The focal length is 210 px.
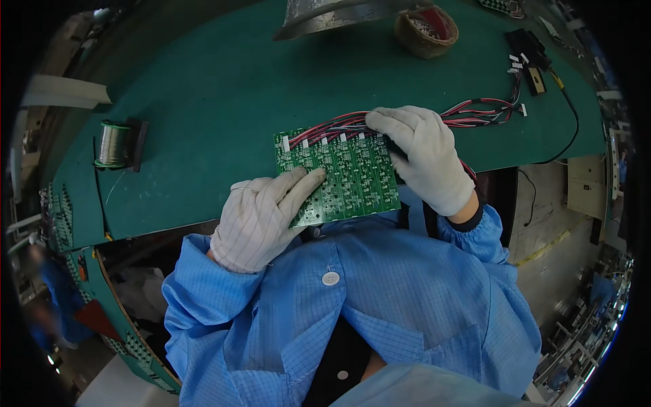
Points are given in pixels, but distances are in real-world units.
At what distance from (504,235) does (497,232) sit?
773 millimetres

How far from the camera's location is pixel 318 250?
0.907 ft

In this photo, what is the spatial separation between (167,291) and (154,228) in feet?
0.452

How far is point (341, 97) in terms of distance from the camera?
24.9 cm

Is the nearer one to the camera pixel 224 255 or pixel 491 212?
pixel 224 255

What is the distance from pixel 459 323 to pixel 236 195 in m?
0.268

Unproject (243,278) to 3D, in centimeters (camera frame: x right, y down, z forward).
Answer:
(-9.1, 8.5, 22.0)

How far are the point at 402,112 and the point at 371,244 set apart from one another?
17.0cm

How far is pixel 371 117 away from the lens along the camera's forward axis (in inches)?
8.53

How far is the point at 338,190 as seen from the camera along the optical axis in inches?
9.53

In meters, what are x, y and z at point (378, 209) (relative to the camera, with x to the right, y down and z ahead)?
(0.065, 0.004, 0.237)

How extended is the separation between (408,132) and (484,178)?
94.6 cm

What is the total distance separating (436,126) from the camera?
0.646 ft

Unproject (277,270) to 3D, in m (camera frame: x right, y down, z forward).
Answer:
(-0.064, 0.092, 0.282)

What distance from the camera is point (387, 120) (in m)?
0.206

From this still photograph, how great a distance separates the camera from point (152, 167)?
271 mm

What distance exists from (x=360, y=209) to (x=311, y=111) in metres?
0.142

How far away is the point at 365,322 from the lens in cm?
17.0

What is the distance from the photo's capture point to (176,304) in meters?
0.216
